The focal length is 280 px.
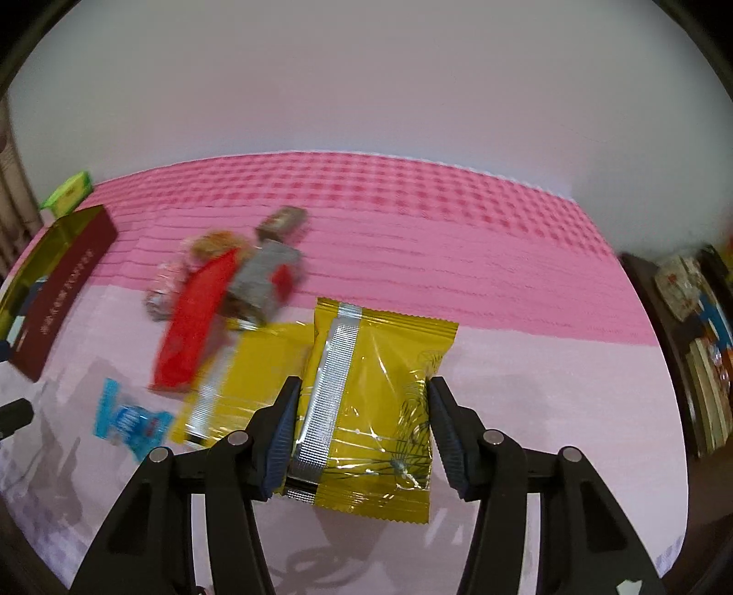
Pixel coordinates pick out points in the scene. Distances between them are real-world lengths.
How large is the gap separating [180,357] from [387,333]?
0.12 meters

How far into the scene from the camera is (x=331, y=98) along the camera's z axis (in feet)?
1.04

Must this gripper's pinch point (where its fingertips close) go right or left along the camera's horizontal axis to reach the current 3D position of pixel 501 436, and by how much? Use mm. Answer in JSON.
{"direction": "right", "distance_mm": 40}

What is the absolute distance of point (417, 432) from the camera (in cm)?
9.8

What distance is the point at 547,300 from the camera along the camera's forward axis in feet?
0.73

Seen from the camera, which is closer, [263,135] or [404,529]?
[404,529]

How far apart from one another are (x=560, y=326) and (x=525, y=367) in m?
0.07

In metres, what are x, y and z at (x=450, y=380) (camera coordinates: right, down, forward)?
(0.055, 0.045, 0.174)

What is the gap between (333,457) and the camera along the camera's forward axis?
8.8 cm

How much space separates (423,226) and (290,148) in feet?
0.88

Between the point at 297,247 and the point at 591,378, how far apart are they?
28.0 cm

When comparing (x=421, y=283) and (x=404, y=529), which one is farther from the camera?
(x=421, y=283)

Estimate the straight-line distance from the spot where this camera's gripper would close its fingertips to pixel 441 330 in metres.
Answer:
0.04

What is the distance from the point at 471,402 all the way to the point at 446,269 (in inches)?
4.60

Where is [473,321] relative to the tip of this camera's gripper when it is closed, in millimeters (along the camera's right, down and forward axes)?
(80, -28, 74)

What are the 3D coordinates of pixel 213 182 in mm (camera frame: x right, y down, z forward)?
(-210, -178, 323)

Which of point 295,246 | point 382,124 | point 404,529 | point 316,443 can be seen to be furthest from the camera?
point 382,124

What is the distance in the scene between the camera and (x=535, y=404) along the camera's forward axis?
0.535ft

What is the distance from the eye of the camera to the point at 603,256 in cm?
28.1

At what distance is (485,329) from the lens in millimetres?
199

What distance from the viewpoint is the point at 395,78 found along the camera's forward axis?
0.940 ft

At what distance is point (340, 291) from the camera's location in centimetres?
21.3

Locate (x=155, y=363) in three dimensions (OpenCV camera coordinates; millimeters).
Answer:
(-148, 37, 157)

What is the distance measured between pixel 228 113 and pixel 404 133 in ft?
0.91

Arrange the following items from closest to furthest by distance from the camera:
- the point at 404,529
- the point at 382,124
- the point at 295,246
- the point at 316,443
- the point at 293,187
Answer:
the point at 316,443 → the point at 404,529 → the point at 295,246 → the point at 293,187 → the point at 382,124

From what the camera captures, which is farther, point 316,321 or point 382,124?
point 382,124

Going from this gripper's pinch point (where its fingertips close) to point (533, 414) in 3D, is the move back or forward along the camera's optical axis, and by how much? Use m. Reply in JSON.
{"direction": "forward", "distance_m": 0.029}
